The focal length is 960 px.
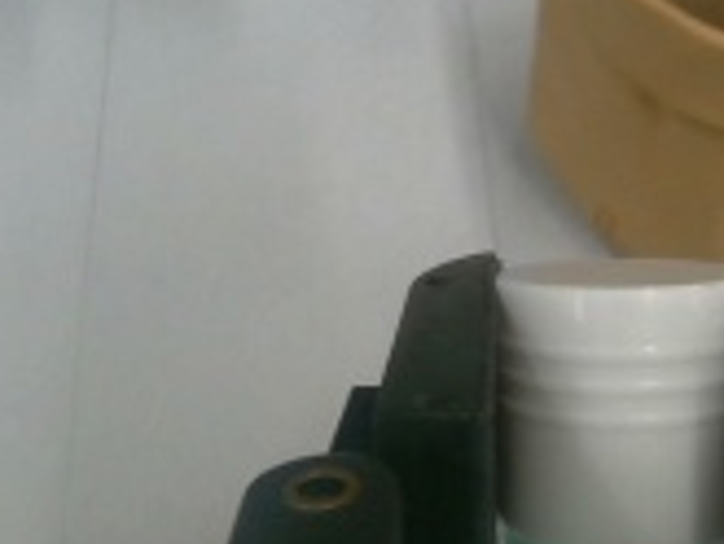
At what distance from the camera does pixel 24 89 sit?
0.832 feet

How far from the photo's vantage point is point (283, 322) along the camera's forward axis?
0.215 m

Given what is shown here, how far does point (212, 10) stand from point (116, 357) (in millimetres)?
99

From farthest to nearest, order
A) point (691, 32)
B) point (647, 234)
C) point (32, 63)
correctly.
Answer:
1. point (32, 63)
2. point (647, 234)
3. point (691, 32)

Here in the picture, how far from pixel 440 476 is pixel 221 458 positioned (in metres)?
0.136

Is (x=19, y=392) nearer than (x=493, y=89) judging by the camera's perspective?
Yes

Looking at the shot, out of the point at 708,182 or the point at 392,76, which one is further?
the point at 392,76

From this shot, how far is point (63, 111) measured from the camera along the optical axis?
24.9 centimetres

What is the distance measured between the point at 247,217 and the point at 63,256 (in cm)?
4.1

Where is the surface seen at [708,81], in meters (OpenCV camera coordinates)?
(0.056, -0.031, 0.149)

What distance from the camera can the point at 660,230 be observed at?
0.184m

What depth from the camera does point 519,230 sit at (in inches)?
8.61

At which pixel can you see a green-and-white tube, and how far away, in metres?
(620, 502), 0.081 metres

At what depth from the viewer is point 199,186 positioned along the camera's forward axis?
0.235 m

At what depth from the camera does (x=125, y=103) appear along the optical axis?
249mm

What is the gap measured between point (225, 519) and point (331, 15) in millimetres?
133

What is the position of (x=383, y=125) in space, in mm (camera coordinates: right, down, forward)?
(6, -36, 238)

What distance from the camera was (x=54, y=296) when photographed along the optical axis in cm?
22.5
